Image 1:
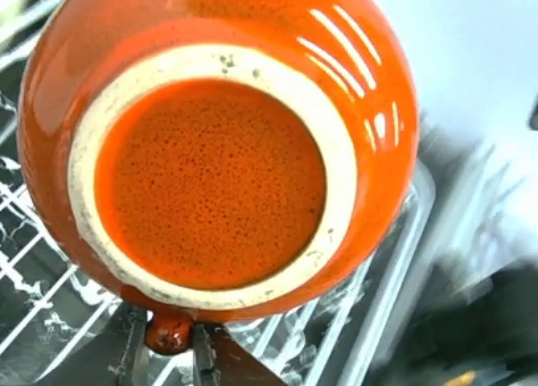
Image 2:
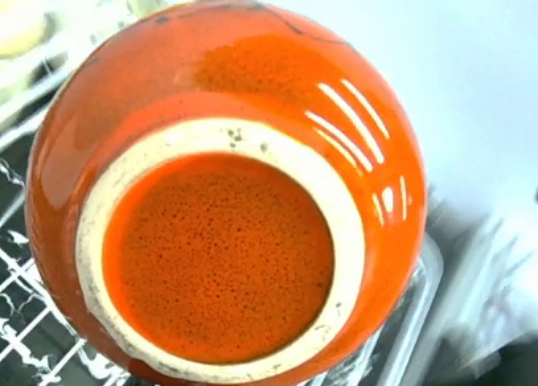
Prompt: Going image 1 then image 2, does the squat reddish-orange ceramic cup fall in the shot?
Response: yes

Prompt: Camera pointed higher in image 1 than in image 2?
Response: no

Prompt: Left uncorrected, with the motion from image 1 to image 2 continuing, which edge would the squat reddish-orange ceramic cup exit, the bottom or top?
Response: bottom

